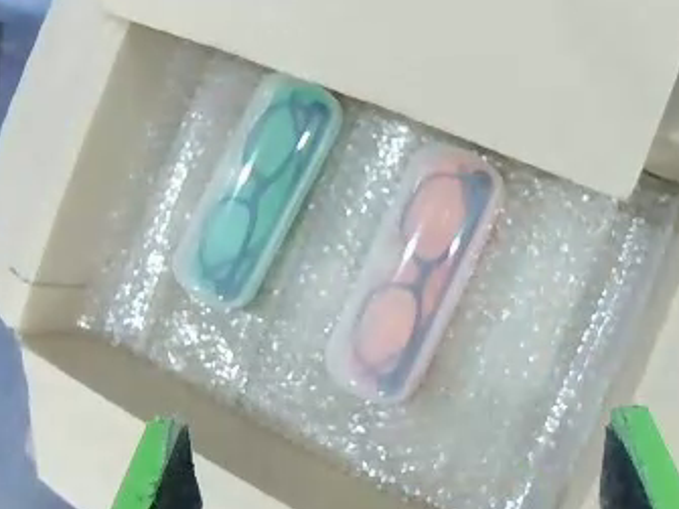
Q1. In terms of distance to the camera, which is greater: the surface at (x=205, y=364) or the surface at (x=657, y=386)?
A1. The surface at (x=205, y=364)

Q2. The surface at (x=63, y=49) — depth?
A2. 474 mm

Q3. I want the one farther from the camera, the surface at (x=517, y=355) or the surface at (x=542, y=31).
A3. The surface at (x=517, y=355)

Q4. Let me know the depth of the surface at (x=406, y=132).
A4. 469 mm

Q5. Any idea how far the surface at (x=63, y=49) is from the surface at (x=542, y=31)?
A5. 320 mm

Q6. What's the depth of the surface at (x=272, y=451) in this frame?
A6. 458 mm

